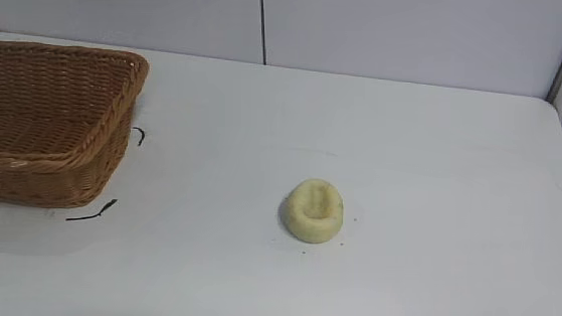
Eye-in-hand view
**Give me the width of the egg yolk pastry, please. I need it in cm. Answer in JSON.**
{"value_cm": 6.1}

